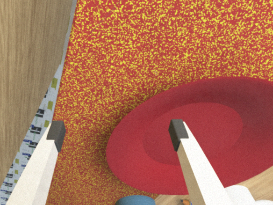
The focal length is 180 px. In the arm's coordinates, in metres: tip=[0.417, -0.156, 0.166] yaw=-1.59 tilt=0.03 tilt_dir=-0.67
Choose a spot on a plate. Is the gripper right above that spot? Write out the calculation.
Plate: pixel (220, 123)
Spot straight below the gripper: (114, 68)
Error right in the image: about 0.112 m
Error up in the image: about -0.069 m
Image right, in the arm's axes = (cos(yaw), sin(yaw)) = (cos(-1.59), sin(-1.59)) = (-0.019, -1.000)
Image up, in the arm's axes = (-sin(yaw), cos(yaw)) = (1.000, -0.019)
Move = error right * image right + error up * image up = 0.112 * (-0.019, -1.000) + (-0.069) * (1.000, -0.019) = (-0.071, -0.111) m
Goal = tip + move = (0.417, -0.156) + (-0.071, -0.111) = (0.346, -0.267) m
Distance to move = sqrt((-0.071)^2 + (-0.111)^2) = 0.132 m
Lined up (within 0.02 m)? 0.132 >= 0.02, so no
